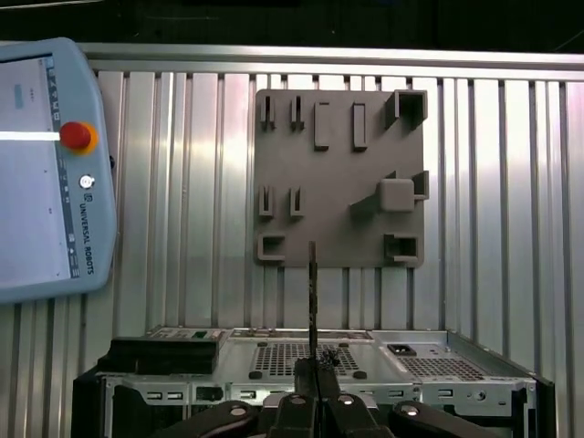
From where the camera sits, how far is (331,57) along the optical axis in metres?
0.46

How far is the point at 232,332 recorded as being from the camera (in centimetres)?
41.0

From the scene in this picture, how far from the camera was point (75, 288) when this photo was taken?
1.310 feet

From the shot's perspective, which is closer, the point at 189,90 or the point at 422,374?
the point at 422,374

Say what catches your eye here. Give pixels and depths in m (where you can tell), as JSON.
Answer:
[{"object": "ram", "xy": [312, 292]}, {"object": "teach pendant", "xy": [46, 174], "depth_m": 0.409}]

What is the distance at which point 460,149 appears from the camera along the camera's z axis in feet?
1.48

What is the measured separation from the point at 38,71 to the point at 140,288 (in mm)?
278

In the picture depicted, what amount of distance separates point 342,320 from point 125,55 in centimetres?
42.9

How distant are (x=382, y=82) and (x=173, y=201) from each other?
300mm

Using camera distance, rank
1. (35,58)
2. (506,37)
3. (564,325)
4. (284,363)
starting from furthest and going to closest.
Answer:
(506,37) > (564,325) > (35,58) > (284,363)

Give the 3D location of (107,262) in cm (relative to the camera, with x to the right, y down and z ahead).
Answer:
(-20.5, 4.3, 40.1)

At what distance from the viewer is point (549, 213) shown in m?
0.45

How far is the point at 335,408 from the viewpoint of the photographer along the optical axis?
0.11m

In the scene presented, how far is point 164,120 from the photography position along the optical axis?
0.45m

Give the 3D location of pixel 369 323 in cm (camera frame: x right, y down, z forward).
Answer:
(9.5, 12.1, 43.8)

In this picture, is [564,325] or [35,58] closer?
[35,58]

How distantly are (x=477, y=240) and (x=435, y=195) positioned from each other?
0.08 m

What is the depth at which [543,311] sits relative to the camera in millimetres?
443
